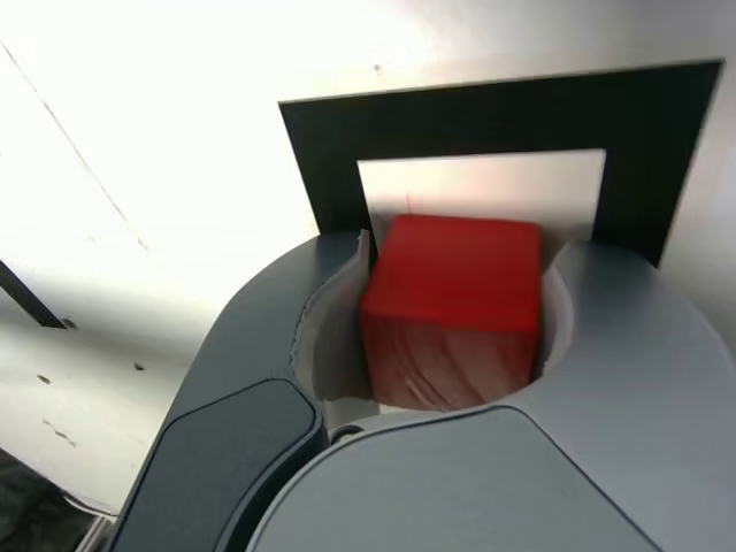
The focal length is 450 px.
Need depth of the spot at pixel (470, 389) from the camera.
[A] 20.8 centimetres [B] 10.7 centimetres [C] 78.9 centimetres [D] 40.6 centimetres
B
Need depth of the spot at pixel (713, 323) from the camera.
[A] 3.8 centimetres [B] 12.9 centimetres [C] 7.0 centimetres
B
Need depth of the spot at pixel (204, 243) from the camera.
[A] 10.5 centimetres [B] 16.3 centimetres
B
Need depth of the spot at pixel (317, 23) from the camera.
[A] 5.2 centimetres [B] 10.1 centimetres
B
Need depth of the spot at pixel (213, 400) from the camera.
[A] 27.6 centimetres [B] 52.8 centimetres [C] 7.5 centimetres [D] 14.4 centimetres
C
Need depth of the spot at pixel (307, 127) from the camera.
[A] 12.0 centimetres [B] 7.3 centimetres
A
